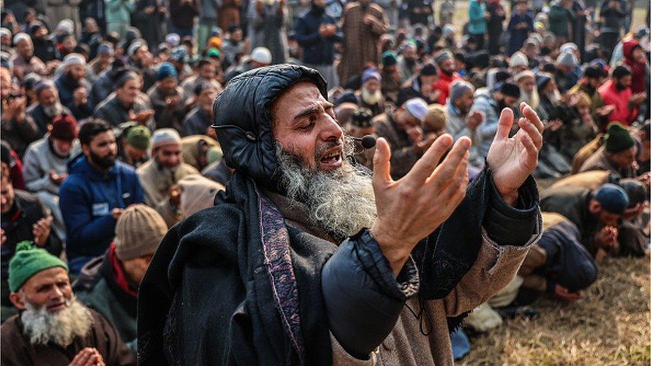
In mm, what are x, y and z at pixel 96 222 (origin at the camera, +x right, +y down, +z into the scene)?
(-1559, 268, 5629)

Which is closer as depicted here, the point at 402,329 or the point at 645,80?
the point at 402,329

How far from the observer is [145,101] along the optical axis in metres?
9.62

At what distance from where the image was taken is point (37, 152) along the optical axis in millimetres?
7035

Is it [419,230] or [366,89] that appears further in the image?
[366,89]

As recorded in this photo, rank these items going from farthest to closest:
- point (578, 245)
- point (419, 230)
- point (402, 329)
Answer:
point (578, 245) → point (402, 329) → point (419, 230)

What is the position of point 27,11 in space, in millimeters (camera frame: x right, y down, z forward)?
(-6099, -3511, 16938)

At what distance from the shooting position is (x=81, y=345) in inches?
162

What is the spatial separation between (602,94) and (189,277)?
10450 millimetres

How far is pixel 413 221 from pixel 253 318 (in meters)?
0.40

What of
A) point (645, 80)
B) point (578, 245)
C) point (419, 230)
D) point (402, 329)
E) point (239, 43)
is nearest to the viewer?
point (419, 230)

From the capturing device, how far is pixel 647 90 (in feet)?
39.0

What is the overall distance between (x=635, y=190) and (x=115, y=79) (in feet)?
21.7

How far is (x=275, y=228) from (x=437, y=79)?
10.4m

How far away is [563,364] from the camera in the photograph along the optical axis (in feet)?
16.2

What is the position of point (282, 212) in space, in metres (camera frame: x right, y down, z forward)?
(-0.11, 0.07, 2.03)

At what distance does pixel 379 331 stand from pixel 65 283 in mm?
3010

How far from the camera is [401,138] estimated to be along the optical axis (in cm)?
819

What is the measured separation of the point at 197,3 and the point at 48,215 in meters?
12.1

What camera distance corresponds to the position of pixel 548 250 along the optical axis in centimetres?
570

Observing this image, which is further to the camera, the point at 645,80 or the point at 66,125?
the point at 645,80

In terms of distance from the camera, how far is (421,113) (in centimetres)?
830

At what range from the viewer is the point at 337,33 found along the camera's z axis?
12219 millimetres
